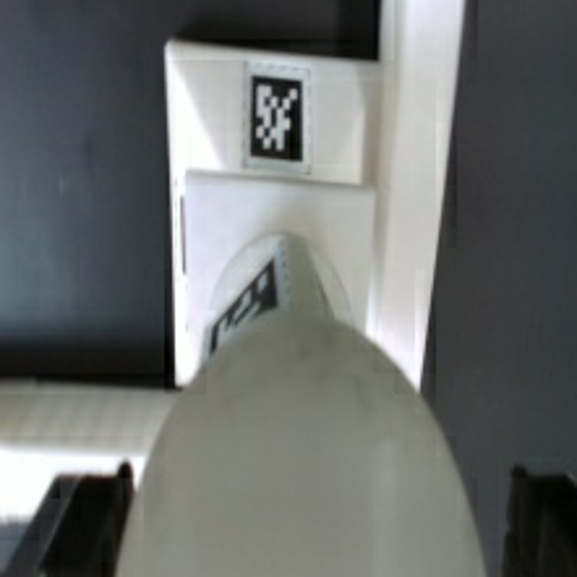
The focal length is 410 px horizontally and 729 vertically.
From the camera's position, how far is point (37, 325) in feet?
0.623

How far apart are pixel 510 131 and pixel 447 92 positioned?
0.183ft

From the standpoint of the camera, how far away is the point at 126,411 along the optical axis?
7.36 inches

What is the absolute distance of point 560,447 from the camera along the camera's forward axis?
0.737ft

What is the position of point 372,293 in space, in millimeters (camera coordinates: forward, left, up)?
(175, -36, -1)

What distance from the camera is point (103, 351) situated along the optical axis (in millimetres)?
195

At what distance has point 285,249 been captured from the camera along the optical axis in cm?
9.1

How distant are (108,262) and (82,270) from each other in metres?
0.012

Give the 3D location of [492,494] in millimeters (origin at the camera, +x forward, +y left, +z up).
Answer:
(228, -113, -64)

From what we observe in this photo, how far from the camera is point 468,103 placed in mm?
182

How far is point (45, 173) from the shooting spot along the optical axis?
17.6cm

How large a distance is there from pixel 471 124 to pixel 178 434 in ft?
0.540

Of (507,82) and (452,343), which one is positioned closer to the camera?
(507,82)

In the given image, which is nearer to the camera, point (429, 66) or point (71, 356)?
point (429, 66)

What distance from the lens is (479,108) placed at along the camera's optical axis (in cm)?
18.3

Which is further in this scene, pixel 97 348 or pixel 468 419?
pixel 468 419

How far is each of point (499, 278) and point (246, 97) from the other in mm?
132
